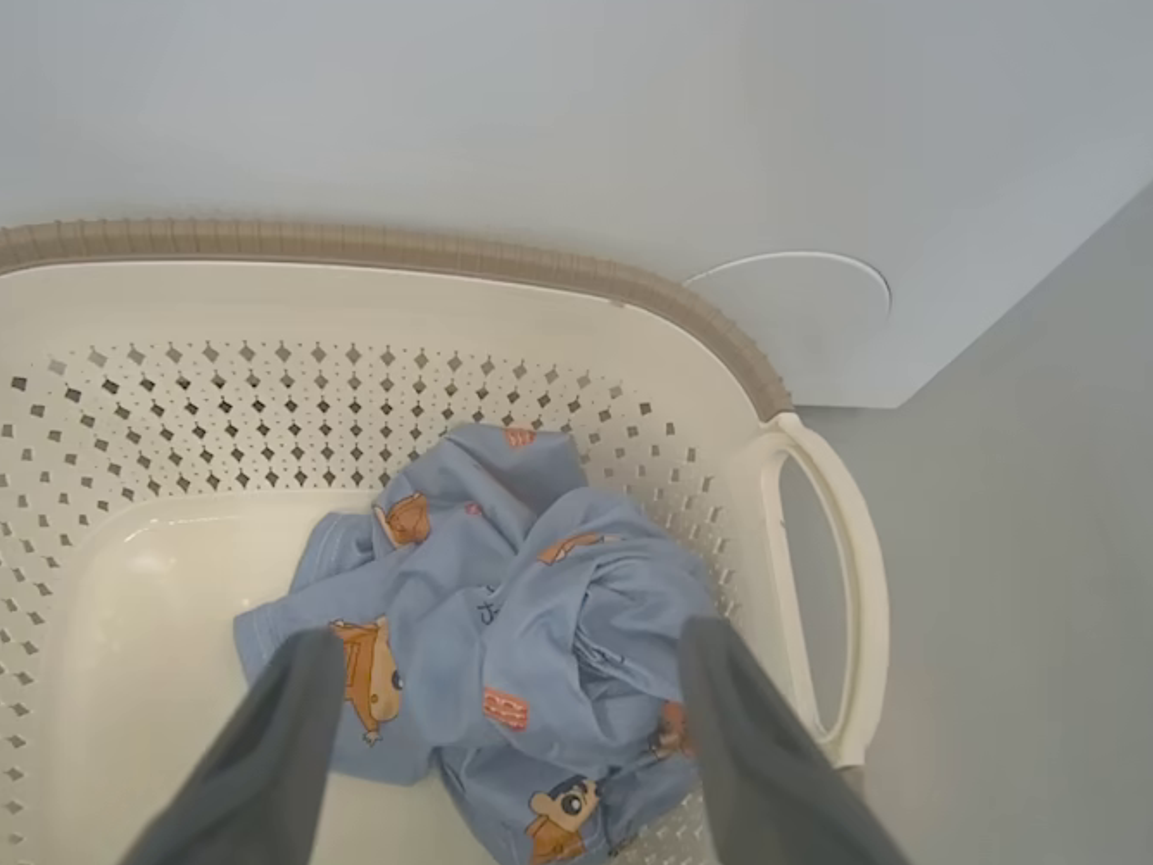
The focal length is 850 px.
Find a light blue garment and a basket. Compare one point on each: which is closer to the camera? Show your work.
Light blue garment: at (510, 620), depth ≈ 25.5 cm
Basket: at (102, 399), depth ≈ 29.9 cm
Comparison: 25.5 < 29.9
Answer: light blue garment
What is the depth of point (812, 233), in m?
0.299
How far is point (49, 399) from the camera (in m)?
0.287
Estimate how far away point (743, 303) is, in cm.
33.7
